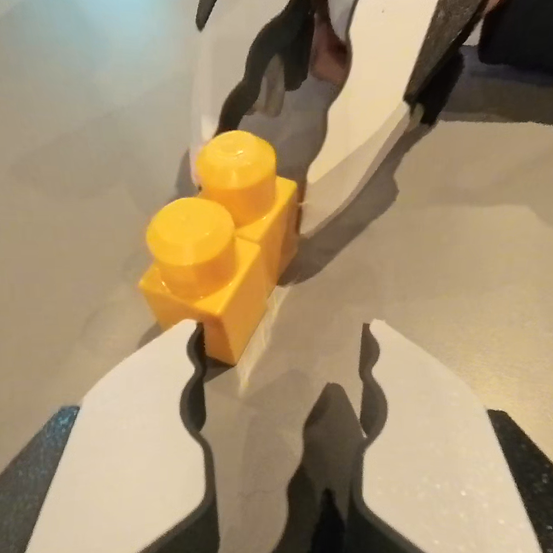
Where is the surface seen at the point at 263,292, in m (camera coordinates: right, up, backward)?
(-0.005, -0.008, -0.174)

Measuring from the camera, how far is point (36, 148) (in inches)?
10.11

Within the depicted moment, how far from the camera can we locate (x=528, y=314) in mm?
178

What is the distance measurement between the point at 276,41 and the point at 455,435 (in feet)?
0.536

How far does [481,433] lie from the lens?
0.082 metres

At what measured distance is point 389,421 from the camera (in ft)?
0.277

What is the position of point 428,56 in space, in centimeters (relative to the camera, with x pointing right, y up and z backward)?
(5.1, 7.0, -16.1)

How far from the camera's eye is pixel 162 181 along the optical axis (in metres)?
0.236

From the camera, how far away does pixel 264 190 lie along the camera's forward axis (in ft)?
0.514

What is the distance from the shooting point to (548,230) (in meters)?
0.205

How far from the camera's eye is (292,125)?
258mm

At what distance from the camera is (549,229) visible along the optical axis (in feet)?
0.673

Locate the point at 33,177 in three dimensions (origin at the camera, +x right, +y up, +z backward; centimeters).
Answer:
(-12.5, 4.7, -24.3)
